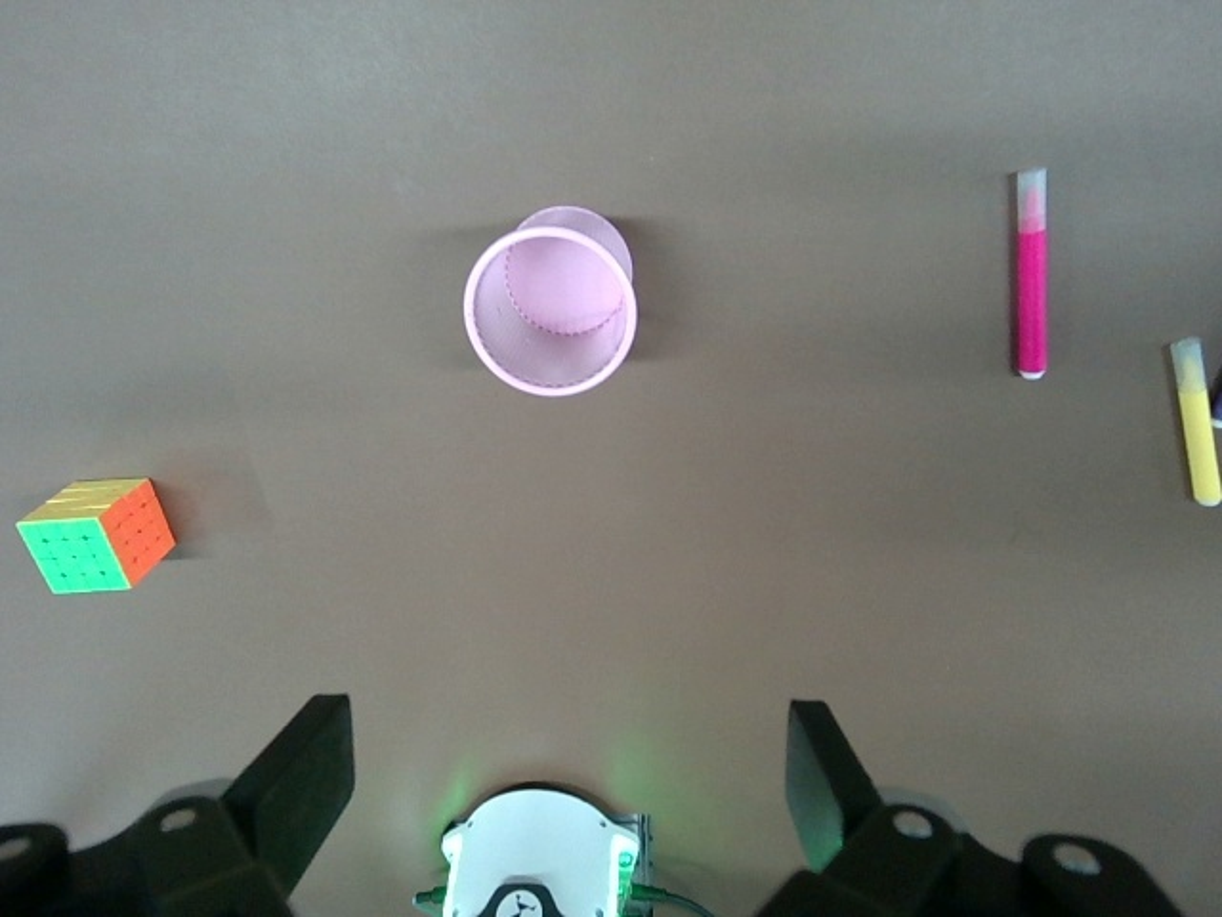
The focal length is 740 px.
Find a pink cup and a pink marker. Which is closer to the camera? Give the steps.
Pink cup: pixel (548, 304), depth ≈ 47.9 cm
Pink marker: pixel (1033, 182), depth ≈ 43.4 cm
Comparison: 43.4 < 47.9
Closer to the camera: pink marker
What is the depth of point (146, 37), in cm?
42.0
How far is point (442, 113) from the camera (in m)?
0.434
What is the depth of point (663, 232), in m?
0.460
